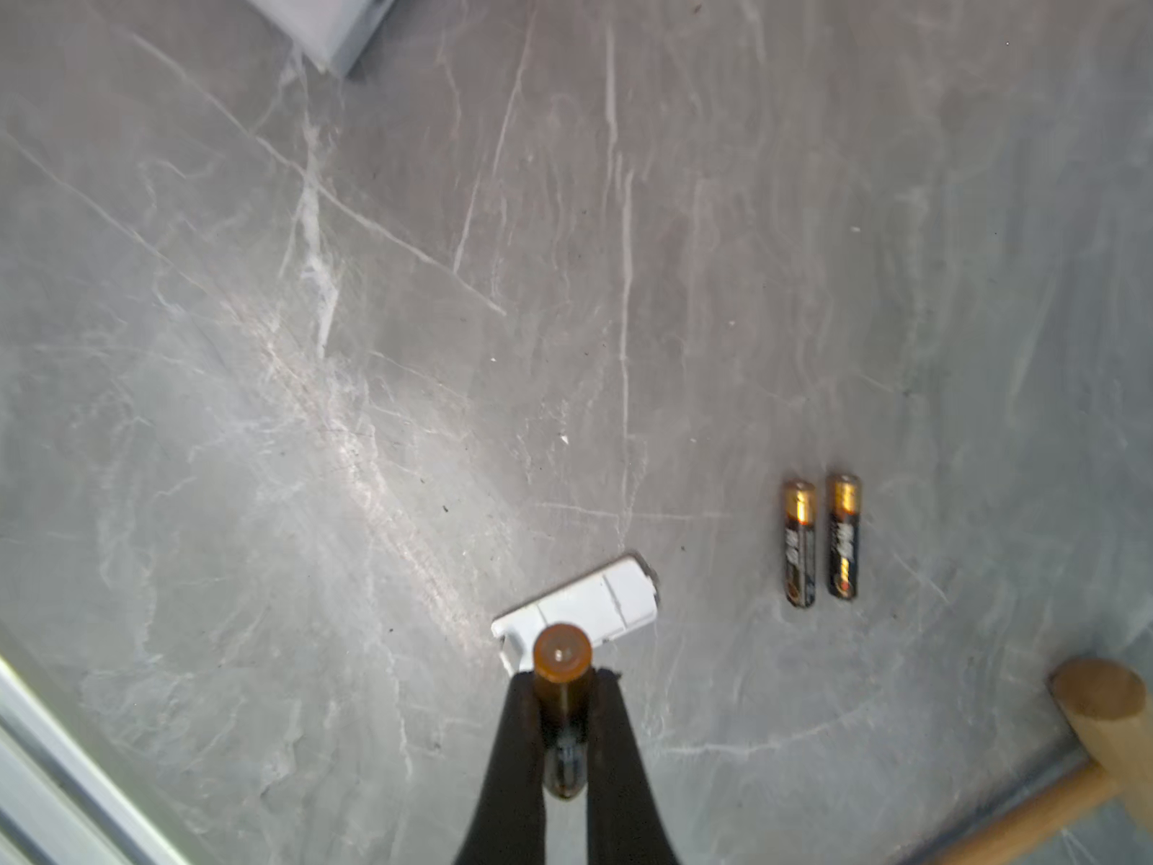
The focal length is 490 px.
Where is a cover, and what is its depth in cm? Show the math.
Pixel: (599, 599)
Edge pixels: (499, 654), (653, 581)
Apparent size = sqrt((653 - 499)^2 + (654 - 581)^2) = 170 px
Physical size ≈ 6.3 cm
Distance from the camera = focal length * physical size / apparent size = 490 * 6.3 / 170 = 18.2 cm
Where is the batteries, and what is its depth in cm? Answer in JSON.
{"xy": [798, 543], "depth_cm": 17.6}
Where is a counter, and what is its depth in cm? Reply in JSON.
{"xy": [278, 375], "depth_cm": 16.4}
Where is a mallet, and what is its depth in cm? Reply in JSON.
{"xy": [1130, 748], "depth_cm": 18.1}
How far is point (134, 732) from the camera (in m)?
0.18
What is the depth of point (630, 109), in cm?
15.8
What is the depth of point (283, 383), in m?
0.17
